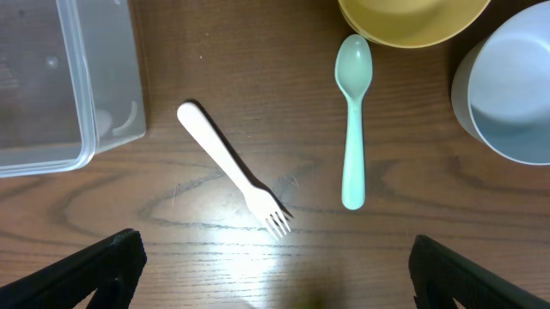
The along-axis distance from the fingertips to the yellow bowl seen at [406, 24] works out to 0.194 m.
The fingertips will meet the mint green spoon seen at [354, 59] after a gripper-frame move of 0.071 m to the right, 0.045 m up and 0.186 m forward.
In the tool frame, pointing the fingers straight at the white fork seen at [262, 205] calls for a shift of 0.011 m to the left and 0.092 m down.
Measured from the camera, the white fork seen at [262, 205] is 0.279 m away.
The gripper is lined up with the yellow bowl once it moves 0.114 m to the right and 0.073 m up.
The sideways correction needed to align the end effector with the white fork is 0.011 m to the left.
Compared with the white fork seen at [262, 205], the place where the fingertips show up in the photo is lower.
